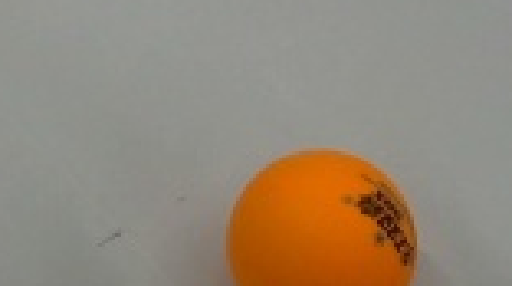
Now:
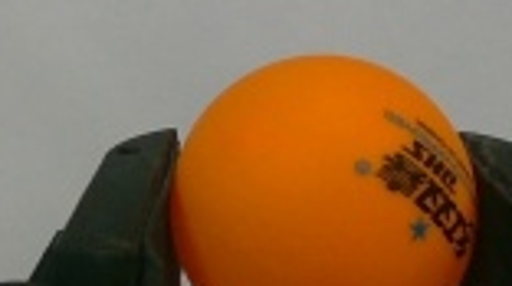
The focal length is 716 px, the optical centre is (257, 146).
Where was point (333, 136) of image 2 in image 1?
moved
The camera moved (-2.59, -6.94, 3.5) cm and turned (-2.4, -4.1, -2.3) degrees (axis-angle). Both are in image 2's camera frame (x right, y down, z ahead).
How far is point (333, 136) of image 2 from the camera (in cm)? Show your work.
Same point in image 1: it moved, so can't triangulate
Estimated depth ≈ 6.5 cm
